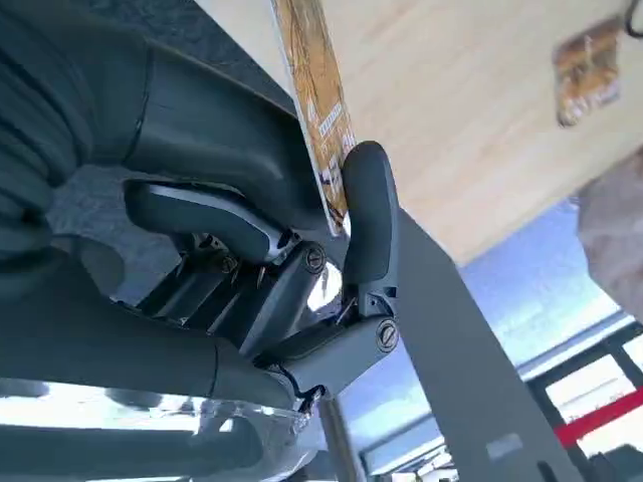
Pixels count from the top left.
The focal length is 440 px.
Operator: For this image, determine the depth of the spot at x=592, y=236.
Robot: About 69.3 cm
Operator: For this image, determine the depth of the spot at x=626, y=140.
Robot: About 42.4 cm
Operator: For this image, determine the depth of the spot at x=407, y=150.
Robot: About 36.0 cm
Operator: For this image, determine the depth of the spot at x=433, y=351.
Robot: About 97.1 cm
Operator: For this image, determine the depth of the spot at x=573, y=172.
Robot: About 43.9 cm
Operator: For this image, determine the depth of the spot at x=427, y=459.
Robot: About 288.9 cm
